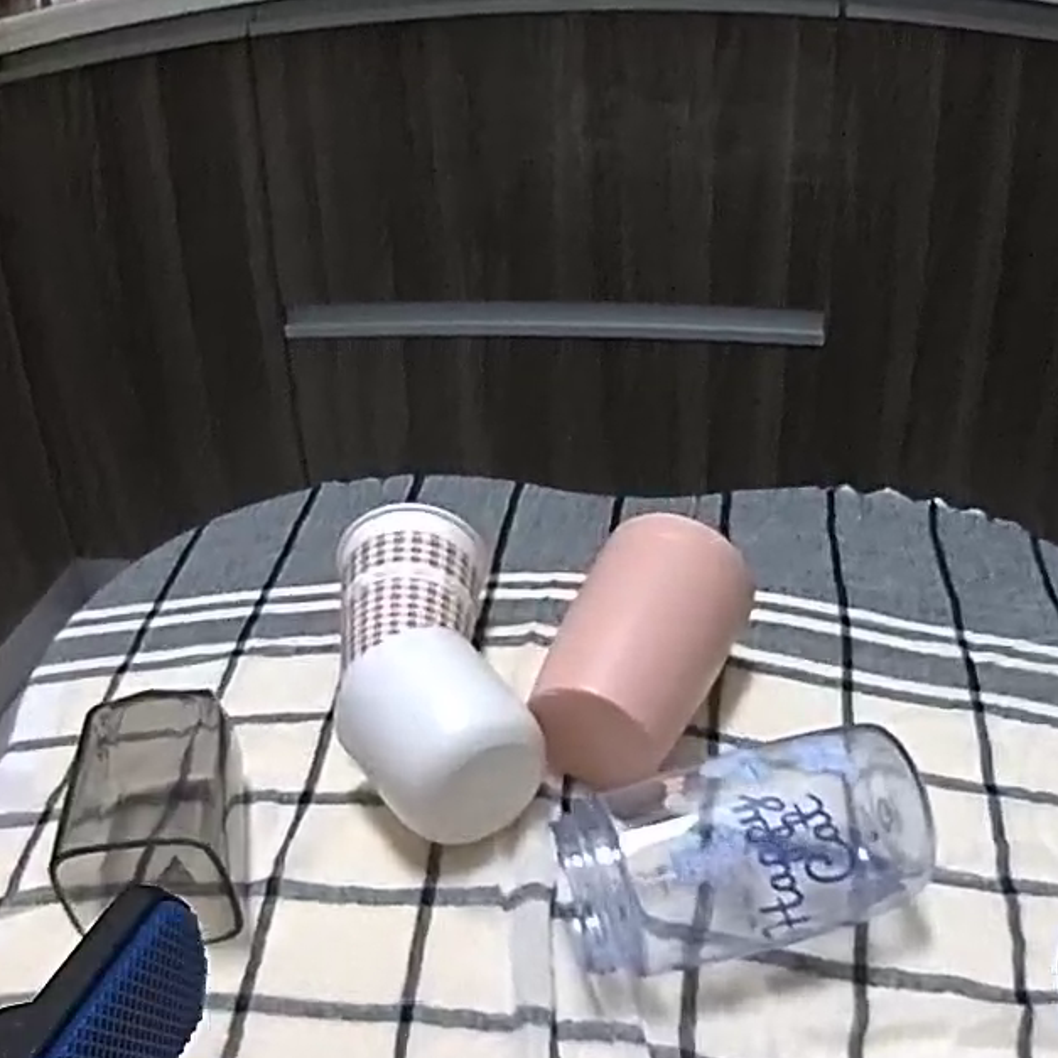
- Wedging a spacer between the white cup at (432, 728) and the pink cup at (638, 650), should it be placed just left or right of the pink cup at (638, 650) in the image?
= left
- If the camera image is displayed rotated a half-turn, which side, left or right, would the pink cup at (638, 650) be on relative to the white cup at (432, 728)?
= left
